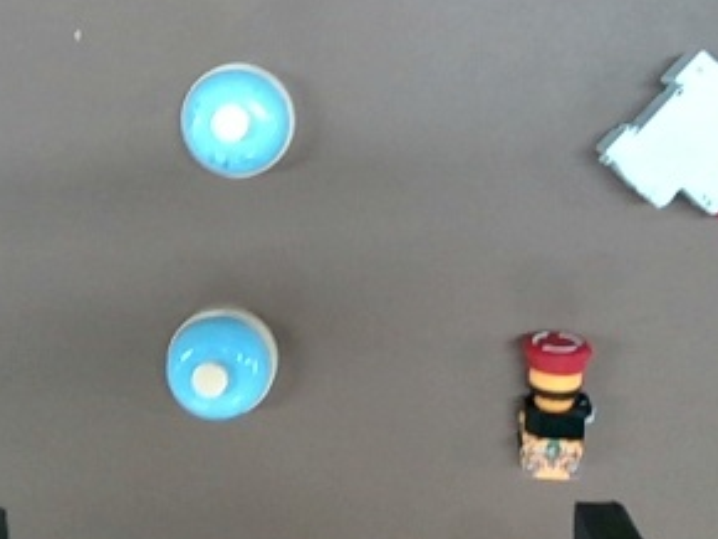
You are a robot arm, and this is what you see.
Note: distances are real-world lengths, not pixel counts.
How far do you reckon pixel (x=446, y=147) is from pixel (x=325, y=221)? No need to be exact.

3 in

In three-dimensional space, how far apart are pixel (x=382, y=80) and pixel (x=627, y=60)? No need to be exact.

5 in

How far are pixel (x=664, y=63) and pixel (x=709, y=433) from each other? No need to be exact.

8 in

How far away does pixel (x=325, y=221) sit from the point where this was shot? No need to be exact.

22 in

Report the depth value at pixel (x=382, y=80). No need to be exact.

21 in

